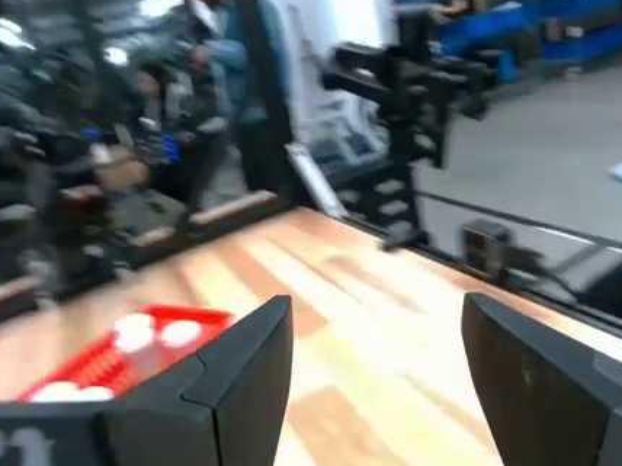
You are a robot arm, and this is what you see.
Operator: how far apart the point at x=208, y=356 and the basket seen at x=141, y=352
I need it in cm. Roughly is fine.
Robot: 35 centimeters
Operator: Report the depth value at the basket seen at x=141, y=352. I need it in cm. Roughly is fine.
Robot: 39 centimeters
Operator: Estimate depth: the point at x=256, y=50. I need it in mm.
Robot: 720 millimeters
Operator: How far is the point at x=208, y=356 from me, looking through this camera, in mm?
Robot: 74 millimeters
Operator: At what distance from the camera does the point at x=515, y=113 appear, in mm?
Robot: 4466 millimeters
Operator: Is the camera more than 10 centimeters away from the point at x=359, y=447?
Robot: yes
